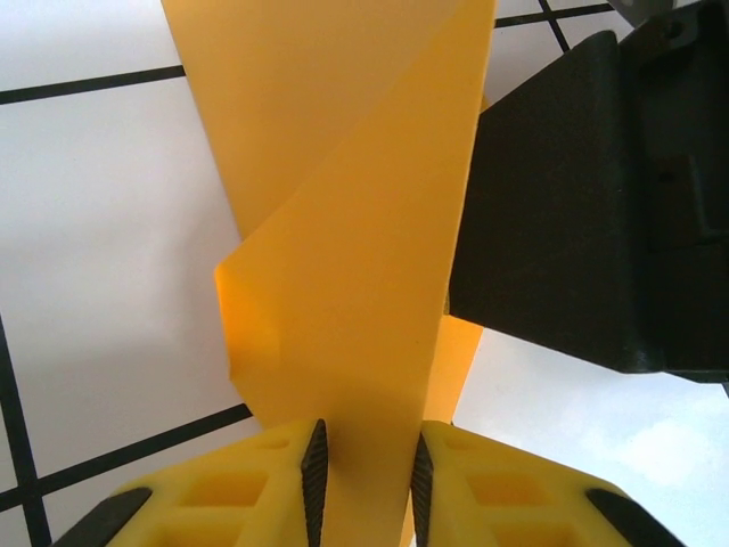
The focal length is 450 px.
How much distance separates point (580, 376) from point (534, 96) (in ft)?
0.307

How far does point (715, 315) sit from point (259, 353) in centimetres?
9.2

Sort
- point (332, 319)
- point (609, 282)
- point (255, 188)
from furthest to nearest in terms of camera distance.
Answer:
point (255, 188), point (332, 319), point (609, 282)

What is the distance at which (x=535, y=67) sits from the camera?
0.546 feet

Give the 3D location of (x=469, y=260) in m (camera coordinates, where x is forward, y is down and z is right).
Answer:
(0.091, -0.003, 0.022)

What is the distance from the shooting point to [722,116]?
0.072 meters

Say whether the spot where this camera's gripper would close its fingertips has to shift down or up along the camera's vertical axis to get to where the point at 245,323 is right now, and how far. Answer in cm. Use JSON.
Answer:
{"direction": "up", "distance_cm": 2.2}

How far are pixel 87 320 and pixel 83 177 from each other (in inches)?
1.54

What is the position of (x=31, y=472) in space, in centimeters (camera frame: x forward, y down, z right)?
(10.2, 4.5, -7.6)

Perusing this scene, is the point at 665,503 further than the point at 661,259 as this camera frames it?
Yes

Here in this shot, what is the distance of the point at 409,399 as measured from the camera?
3.43 inches

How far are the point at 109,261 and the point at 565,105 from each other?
11.2 centimetres

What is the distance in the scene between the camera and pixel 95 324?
0.113 m

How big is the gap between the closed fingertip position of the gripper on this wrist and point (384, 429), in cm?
0.5

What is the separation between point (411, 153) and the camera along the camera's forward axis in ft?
0.258

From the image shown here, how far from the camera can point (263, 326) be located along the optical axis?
0.110 metres

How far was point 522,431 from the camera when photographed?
5.18 inches

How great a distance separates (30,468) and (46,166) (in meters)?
0.076

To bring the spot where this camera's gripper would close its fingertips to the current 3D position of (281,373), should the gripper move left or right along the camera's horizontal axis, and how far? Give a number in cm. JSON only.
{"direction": "left", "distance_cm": 2.1}

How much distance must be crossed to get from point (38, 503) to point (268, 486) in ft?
0.239

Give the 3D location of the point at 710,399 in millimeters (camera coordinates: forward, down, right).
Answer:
(149, 41, 116)

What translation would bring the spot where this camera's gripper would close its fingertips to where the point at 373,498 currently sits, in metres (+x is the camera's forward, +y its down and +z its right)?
(0.005, 0.015, 0.001)

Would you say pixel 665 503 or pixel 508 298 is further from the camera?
pixel 665 503

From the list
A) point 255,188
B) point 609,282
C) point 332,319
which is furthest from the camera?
point 255,188

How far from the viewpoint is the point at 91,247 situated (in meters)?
0.117

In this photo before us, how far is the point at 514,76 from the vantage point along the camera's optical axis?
163 mm
